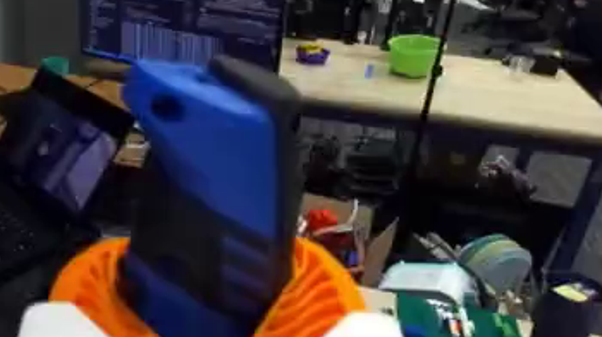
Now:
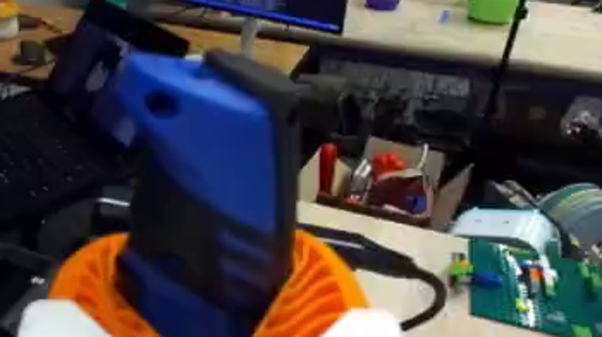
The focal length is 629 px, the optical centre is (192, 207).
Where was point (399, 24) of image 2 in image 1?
[329, 79]
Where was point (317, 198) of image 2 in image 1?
hidden
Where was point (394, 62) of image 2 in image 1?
[325, 115]
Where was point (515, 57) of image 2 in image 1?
[434, 109]
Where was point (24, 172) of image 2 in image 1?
out of view
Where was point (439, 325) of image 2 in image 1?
out of view
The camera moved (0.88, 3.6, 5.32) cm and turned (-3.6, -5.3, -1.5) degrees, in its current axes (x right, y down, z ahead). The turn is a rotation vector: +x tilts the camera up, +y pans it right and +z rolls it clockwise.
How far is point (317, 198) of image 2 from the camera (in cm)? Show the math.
Same point in image 1: hidden, so can't triangulate
Estimated depth ~ 107.3 cm
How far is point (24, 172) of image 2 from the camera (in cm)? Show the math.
Same point in image 1: out of view, so can't triangulate
Estimated depth ~ 95.2 cm
